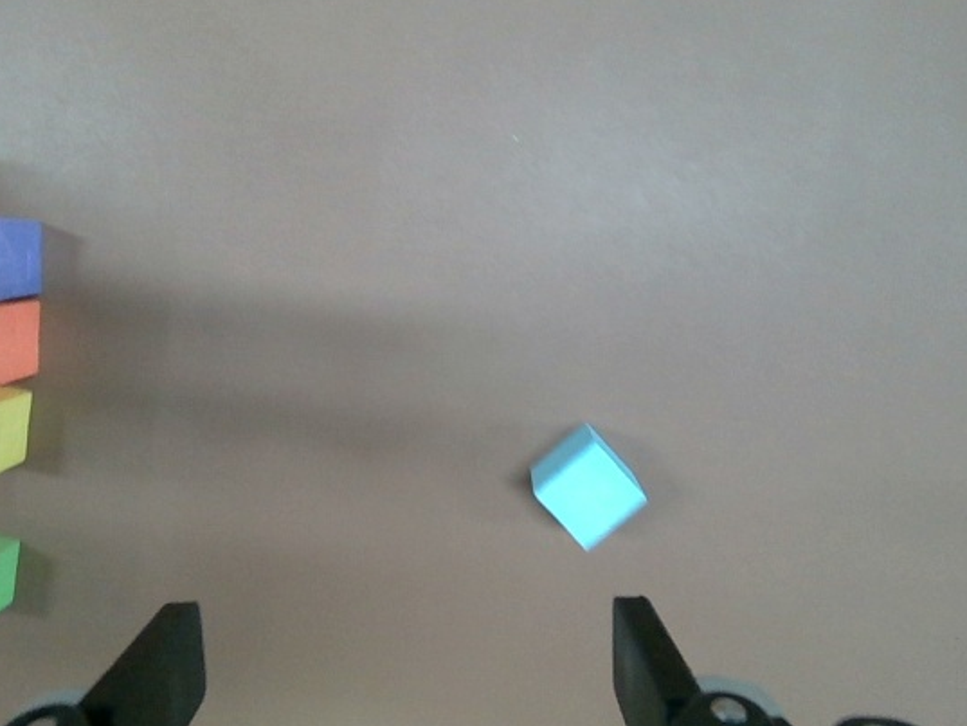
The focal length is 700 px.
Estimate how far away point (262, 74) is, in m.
0.533
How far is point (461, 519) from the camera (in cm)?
58.5
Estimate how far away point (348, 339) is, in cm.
56.5
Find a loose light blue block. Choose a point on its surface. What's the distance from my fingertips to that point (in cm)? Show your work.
Where the fingertips would meet: at (410, 608), depth ≈ 16.4 cm
Loose light blue block: at (589, 485), depth ≈ 51.4 cm
Ahead = object depth - fingertip depth = 51.4 - 16.4 = 35.0 cm
Right of the fingertips ≈ 10.9 cm
Down from the fingertips ≈ 3.7 cm
Total distance = √(ahead² + right² + down²) = √(35.0² + 10.9² + 3.7²) = 36.8 cm
